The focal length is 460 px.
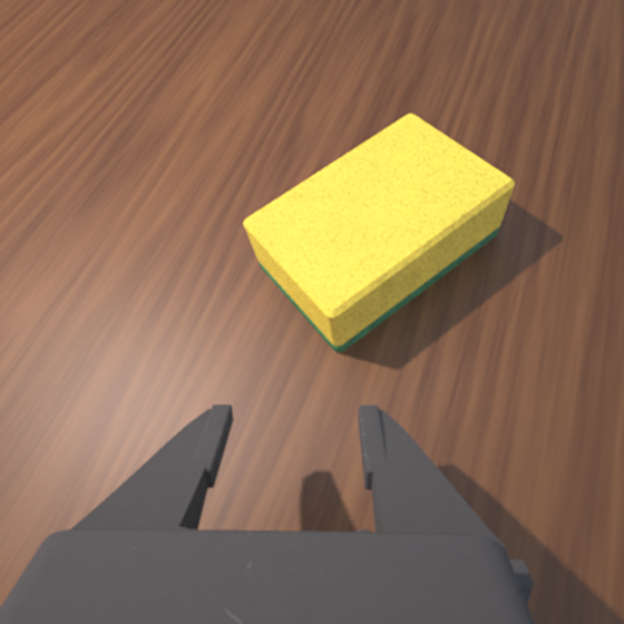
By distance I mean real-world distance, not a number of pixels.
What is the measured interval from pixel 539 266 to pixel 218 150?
7.32 inches

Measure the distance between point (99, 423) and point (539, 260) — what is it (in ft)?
0.676

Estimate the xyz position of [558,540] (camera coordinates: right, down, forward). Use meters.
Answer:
(0.082, 0.076, 0.152)

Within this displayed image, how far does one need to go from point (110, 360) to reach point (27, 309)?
6.1cm

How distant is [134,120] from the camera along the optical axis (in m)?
0.294

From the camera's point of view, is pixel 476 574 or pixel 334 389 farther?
pixel 334 389

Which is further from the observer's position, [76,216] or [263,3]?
[263,3]

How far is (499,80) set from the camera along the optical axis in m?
0.267

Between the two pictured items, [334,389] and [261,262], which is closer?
[334,389]

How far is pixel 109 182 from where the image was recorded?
10.58 inches

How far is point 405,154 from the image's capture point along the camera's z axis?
0.200 metres

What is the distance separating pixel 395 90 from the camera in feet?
0.902

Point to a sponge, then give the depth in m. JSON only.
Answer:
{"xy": [378, 227], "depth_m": 0.182}

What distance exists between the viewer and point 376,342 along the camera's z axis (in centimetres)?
19.6

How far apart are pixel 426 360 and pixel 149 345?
0.407ft

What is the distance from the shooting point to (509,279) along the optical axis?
20.2cm

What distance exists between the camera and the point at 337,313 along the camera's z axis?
0.167 m

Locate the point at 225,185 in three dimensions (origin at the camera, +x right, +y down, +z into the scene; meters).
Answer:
(-0.048, -0.071, 0.254)
